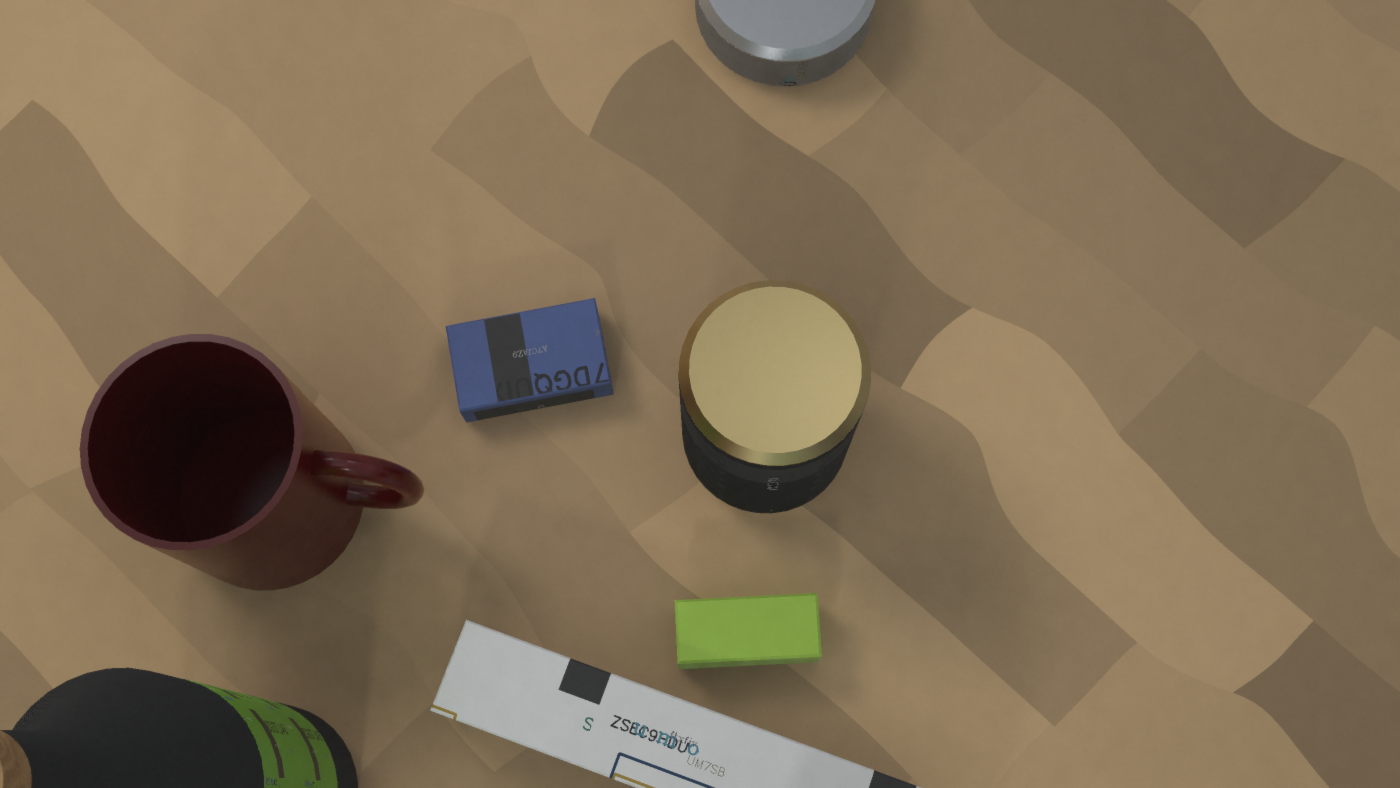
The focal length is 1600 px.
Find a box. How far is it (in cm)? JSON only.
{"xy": [529, 360], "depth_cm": 70.5}
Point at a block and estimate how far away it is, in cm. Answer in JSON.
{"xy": [748, 631], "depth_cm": 66.9}
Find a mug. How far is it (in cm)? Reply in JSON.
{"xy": [224, 459], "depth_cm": 71.3}
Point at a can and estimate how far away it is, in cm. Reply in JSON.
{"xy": [771, 394], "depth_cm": 61.0}
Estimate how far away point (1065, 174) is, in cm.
75.0
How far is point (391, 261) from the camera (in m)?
0.74
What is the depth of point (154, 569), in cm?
70.5
